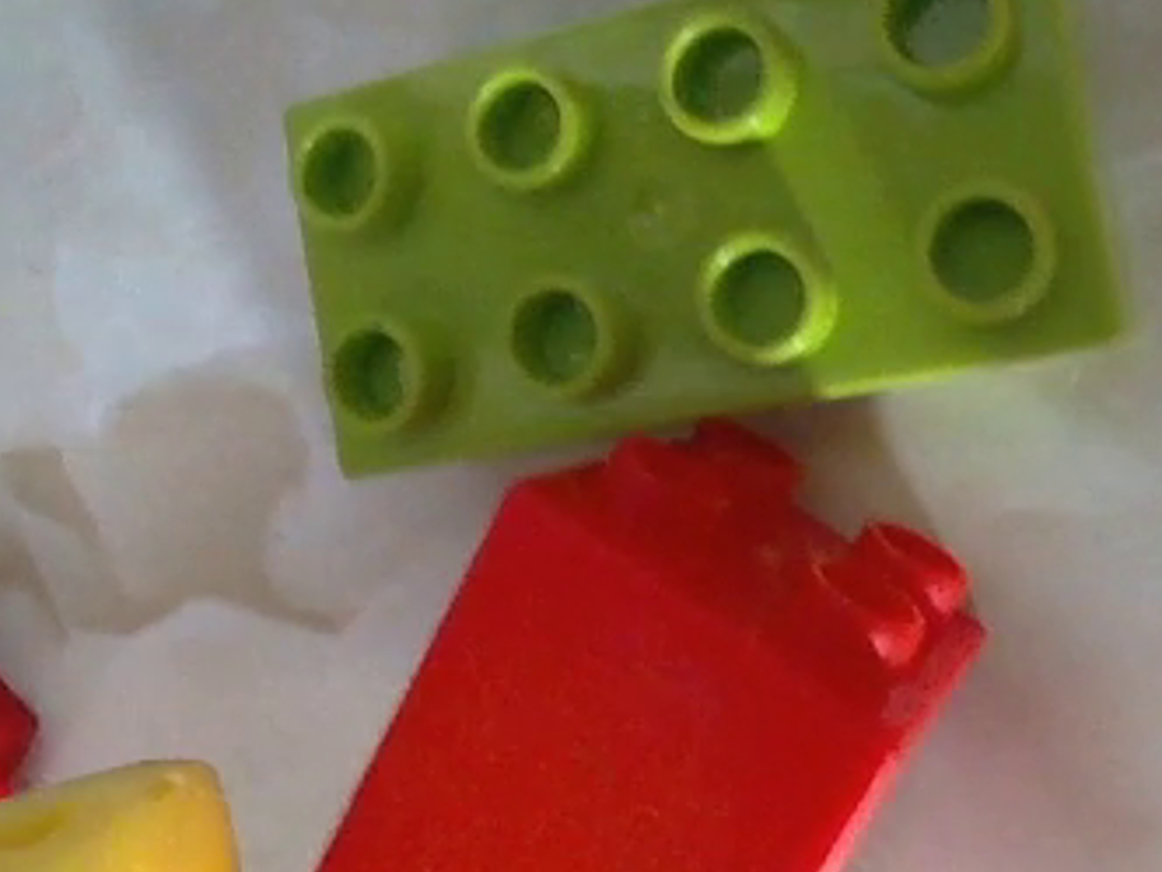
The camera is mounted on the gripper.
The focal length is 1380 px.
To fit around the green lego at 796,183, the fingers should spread 3.0 centimeters.
